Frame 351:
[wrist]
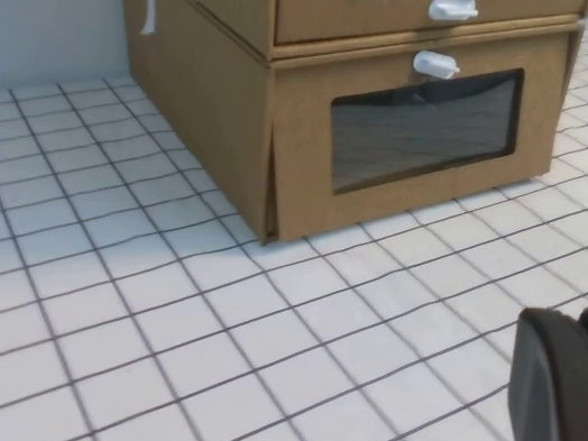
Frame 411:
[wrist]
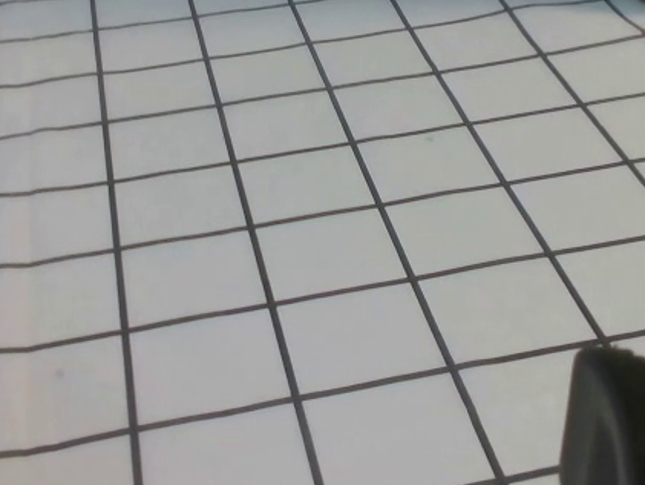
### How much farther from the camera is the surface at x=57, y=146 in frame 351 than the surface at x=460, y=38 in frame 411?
8.0 inches.

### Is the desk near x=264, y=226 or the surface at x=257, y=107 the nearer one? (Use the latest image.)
The desk near x=264, y=226.

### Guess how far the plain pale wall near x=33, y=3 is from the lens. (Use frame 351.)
Approx. 27.4 inches.

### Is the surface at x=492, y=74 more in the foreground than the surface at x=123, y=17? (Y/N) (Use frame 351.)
Y.

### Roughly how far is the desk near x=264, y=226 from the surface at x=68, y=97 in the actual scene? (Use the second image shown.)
Approx. 5.1 inches.

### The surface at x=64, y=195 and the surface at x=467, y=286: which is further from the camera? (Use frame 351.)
The surface at x=64, y=195.

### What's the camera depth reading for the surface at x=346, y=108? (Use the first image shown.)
Approx. 18.8 inches.

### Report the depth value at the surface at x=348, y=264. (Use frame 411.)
Approx. 12.8 inches.

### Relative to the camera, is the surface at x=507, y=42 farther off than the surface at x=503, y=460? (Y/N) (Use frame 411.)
Y.

